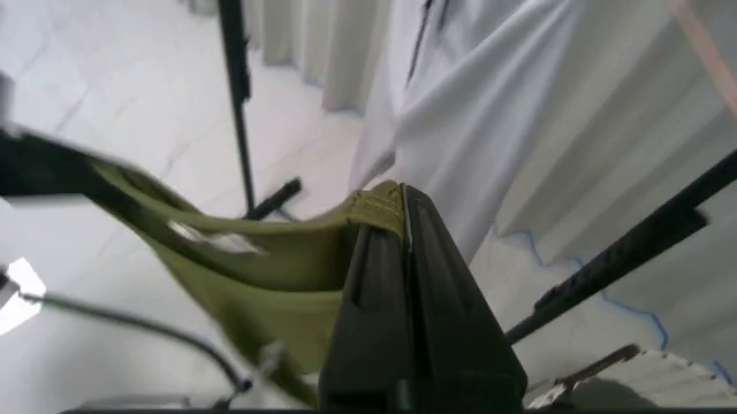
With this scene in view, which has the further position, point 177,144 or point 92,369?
point 177,144

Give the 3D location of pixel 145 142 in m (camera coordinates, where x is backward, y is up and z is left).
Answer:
(-1.260, 0.221, 0.745)

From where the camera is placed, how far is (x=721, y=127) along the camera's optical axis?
0.793m

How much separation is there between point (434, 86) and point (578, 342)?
1.029m

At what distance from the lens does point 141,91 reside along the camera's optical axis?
4.617 feet

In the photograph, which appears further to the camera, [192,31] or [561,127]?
[192,31]

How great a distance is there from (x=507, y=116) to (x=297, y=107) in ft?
4.195

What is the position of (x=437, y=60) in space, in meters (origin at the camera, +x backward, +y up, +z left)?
(-0.457, 0.181, -0.090)

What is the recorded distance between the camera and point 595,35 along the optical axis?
0.864 m

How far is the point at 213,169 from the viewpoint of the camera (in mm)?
1240

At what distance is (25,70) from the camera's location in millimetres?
1357

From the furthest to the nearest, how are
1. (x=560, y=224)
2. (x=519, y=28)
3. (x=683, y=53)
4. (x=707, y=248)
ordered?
(x=560, y=224), (x=707, y=248), (x=683, y=53), (x=519, y=28)

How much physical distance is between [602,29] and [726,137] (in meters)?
0.360

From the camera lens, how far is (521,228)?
126.5 centimetres

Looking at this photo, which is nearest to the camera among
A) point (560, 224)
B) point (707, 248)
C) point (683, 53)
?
point (683, 53)

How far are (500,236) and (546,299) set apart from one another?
729mm

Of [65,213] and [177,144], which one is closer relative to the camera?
[65,213]

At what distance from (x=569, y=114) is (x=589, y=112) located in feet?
0.218

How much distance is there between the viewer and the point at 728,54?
728 millimetres

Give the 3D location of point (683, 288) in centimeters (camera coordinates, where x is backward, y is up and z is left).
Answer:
(-104.7, -23.5, -92.0)

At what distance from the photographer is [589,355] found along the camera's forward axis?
42.55 inches

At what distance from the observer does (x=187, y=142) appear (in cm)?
129.3

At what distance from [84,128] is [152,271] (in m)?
0.634
